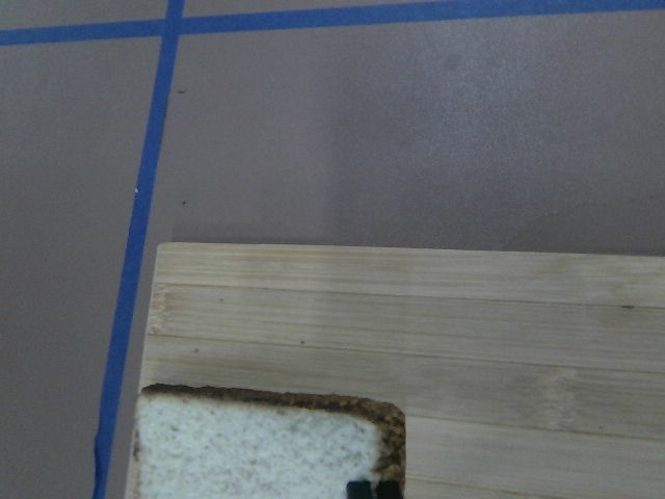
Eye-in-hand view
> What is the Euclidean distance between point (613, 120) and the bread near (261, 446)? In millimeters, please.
about 196 millimeters
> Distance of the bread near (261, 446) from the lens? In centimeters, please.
about 15.2 centimeters
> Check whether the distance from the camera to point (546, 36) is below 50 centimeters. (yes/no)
yes
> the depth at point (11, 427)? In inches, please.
about 9.4 inches
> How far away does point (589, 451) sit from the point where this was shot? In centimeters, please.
about 17.0 centimeters
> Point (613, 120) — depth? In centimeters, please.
about 20.9 centimeters
